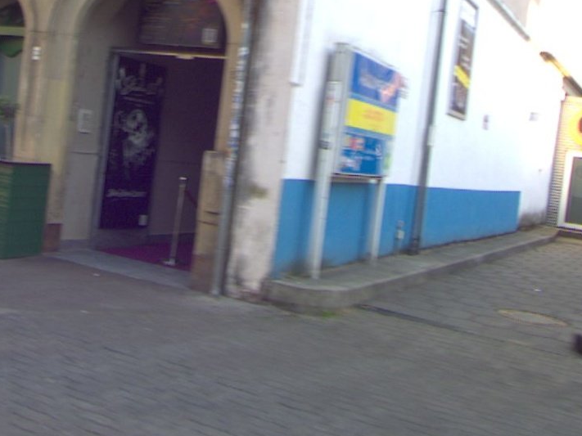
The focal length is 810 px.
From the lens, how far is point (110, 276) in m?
7.98

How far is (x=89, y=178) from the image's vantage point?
9.26 meters

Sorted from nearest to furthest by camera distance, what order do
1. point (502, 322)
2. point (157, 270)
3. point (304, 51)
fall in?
point (304, 51) < point (502, 322) < point (157, 270)

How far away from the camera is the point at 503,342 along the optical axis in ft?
23.9

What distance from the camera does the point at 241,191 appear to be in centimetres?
767

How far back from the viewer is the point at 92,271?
8.16 m

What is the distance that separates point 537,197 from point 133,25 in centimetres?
1494

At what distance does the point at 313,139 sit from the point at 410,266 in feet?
9.87

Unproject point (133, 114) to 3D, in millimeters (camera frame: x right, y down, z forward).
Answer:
(-1920, -1205, 9599)

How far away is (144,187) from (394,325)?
405 cm

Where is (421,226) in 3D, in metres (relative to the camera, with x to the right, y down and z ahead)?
(1.79, 0.11, 11.61)

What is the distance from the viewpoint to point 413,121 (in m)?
10.9

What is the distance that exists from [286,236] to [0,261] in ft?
9.66

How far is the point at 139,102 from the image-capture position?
9.76 m

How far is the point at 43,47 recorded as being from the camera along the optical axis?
337 inches

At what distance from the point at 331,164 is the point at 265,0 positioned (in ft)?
5.38

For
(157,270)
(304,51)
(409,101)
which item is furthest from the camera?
(409,101)

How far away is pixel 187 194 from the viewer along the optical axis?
938 cm

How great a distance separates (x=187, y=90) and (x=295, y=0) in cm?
387

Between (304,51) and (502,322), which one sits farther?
(502,322)

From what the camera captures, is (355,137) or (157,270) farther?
(157,270)

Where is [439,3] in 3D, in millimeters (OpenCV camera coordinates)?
(2035, -2866, 11348)

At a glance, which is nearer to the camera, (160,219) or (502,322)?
(502,322)
